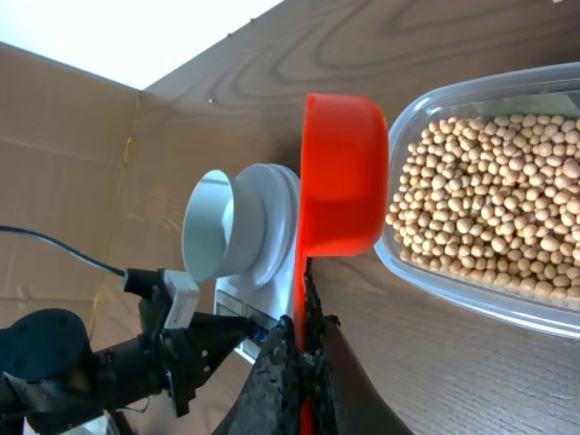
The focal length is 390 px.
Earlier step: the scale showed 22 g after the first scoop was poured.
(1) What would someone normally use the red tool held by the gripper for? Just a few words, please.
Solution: Scooping or measuring ingredients
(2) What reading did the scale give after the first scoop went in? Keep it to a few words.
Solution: 22 g
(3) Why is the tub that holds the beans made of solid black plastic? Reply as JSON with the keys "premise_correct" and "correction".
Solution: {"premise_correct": false, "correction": "The tub is clear plastic, not solid black."}
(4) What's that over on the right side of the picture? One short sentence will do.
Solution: It is a clear plastic container filled with small, round, tan beans.
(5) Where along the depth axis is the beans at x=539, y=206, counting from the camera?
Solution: From the lens, the beans at x=539, y=206 is about 20.2 cm away.
